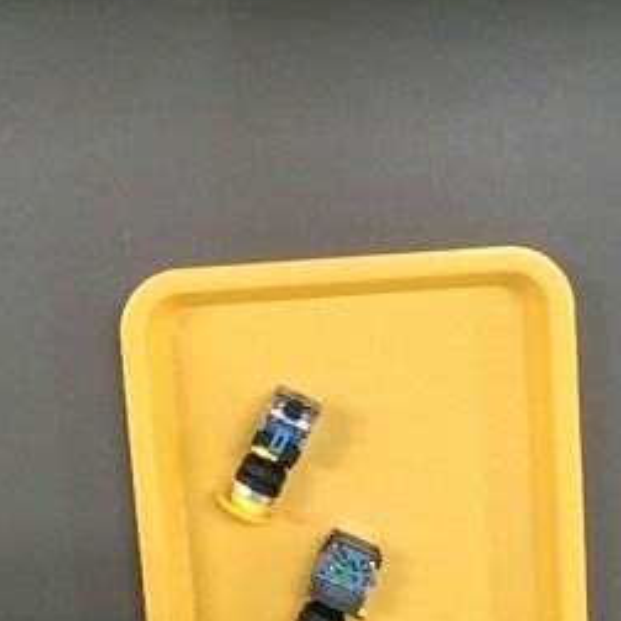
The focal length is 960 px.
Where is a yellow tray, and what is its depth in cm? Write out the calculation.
Location: (437, 356)
Endpoints: (142, 544), (580, 514)
Size in pixels = √((580 - 142)² + (544 - 514)²) = 439 px
Physical size ≈ 26.5 cm
Distance from the camera = focal length · physical size / size in pixels = 960 · 26.5 / 439 = 57.9 cm
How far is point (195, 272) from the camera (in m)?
0.567
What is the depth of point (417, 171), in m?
0.580
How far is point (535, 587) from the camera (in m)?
0.600
